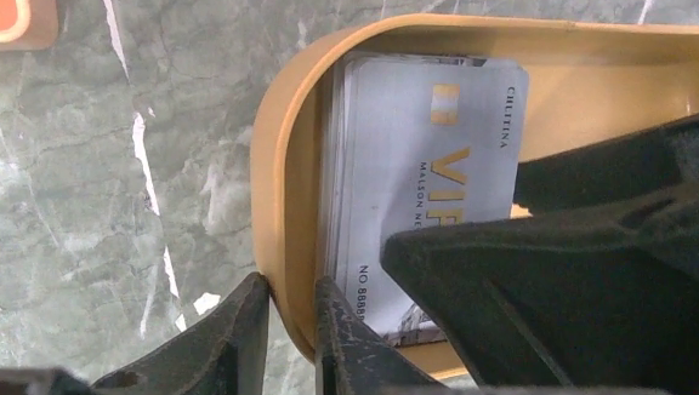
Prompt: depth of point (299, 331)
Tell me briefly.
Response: Around 5.5 inches.

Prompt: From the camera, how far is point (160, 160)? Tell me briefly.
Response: 6.1 inches, roughly.

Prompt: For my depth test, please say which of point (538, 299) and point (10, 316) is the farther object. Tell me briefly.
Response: That would be point (10, 316).

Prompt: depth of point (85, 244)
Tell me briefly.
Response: That's 5.9 inches.

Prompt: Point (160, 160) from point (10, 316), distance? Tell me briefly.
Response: Estimated: 2.5 inches.

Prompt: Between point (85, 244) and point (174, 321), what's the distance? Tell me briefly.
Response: It's about 1.5 inches.

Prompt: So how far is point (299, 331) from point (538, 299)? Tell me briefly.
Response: About 2.4 inches apart.

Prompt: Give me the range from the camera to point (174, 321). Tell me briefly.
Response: It's about 6.5 inches away.

